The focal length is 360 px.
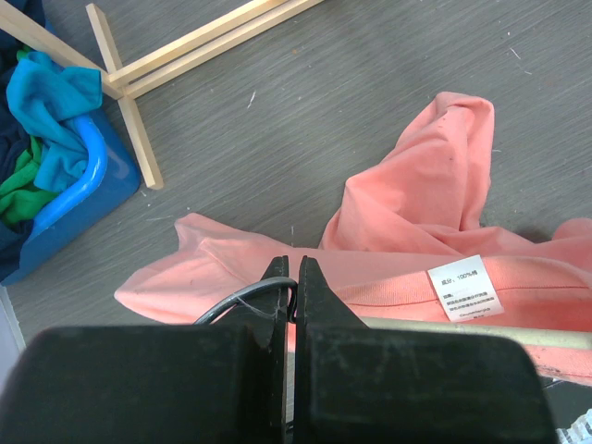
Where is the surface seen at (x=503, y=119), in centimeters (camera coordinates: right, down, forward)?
(23.5, -11.7, 40.6)

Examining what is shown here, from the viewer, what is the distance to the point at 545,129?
1.306ft

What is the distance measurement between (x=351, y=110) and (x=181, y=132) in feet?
0.72

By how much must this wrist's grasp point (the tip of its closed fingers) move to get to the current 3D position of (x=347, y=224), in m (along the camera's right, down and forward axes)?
(0.059, -0.016, 0.250)

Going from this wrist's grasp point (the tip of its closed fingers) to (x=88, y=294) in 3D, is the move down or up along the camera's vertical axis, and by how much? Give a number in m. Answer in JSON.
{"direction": "down", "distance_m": 0.078}

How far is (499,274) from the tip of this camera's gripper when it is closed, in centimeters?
9.7

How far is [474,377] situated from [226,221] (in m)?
0.43

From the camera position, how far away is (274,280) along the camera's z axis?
0.11 m

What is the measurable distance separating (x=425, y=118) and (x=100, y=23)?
1.453ft

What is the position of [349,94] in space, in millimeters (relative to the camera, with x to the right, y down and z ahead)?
(65, -156, 439)

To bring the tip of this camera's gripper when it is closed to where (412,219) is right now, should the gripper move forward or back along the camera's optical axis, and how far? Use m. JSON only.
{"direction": "forward", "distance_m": 0.240}

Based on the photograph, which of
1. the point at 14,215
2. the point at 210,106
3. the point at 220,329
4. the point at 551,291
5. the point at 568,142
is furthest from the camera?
the point at 210,106

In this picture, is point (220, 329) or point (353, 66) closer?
point (220, 329)

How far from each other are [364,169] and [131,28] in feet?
1.24

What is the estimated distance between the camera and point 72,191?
0.35 meters

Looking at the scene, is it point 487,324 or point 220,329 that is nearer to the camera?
point 220,329

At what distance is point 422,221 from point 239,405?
0.38 meters

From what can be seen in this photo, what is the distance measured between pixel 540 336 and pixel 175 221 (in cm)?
41.4

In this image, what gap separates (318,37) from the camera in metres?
0.45

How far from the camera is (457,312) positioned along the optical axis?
0.18 meters

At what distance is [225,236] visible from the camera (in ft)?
1.40

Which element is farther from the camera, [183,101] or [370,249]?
[183,101]

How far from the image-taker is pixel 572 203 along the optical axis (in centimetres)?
38.8

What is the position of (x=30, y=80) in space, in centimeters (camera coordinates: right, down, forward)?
(-22.6, -12.3, 30.6)

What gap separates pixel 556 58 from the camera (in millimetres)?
401

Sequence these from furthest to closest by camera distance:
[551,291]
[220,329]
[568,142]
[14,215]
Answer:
1. [568,142]
2. [14,215]
3. [551,291]
4. [220,329]

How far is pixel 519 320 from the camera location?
0.17m
